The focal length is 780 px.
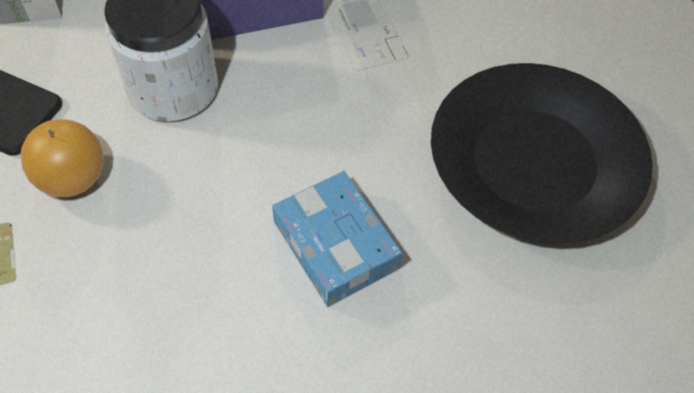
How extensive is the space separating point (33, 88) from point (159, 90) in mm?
129

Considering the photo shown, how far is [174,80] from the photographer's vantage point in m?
0.628

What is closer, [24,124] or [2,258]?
[2,258]

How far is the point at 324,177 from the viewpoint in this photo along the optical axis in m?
0.649

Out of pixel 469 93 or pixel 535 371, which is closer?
pixel 535 371

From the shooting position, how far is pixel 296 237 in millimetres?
588

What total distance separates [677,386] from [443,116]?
10.83 inches

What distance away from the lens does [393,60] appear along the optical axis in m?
0.719

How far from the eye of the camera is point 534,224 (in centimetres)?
61.6

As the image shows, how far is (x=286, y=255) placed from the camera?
0.610 m

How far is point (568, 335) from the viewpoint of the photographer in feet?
1.906

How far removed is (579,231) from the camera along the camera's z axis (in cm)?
60.8

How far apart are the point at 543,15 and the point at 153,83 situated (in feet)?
1.241

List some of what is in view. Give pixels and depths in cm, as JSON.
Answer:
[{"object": "box", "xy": [336, 237], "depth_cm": 58.8}, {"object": "plate", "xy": [541, 153], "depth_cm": 66.3}, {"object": "jar", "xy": [163, 56], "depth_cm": 60.4}]

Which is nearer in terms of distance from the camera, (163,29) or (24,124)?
(163,29)

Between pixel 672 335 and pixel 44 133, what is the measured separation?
1.631ft

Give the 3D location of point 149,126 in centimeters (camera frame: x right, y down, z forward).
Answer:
(-17.0, -6.0, 67.2)

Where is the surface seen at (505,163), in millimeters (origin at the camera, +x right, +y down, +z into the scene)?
(133, -28, 657)
